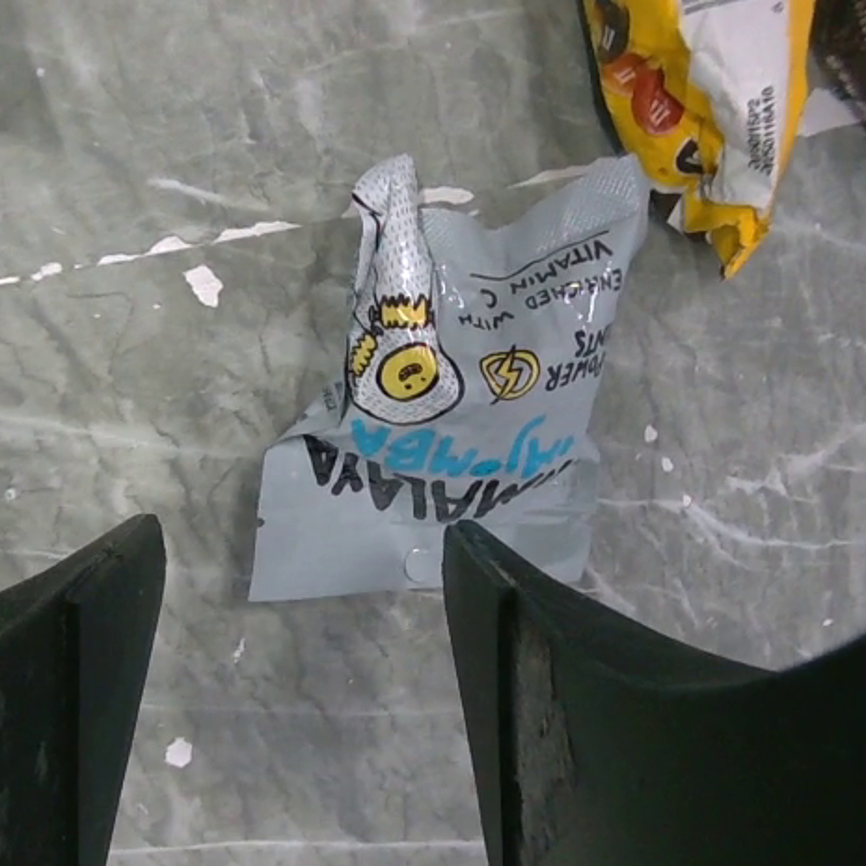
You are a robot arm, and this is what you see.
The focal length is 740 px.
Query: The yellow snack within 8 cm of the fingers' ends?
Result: no
